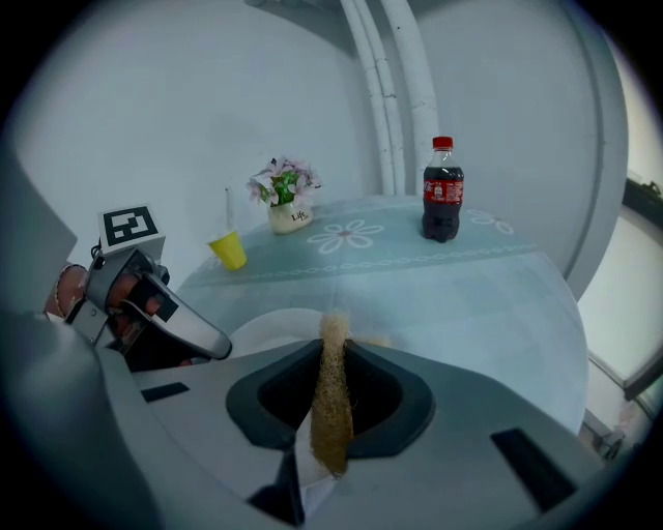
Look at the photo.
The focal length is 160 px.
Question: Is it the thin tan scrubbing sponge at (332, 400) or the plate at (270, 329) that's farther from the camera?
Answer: The plate.

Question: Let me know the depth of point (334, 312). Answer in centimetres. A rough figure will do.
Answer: 17cm.

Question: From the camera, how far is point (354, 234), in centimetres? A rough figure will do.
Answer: 32cm.

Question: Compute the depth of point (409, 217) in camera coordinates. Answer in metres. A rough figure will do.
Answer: 0.34m.

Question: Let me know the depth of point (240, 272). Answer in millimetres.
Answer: 286mm.

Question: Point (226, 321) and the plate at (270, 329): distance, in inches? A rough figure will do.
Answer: 3in.

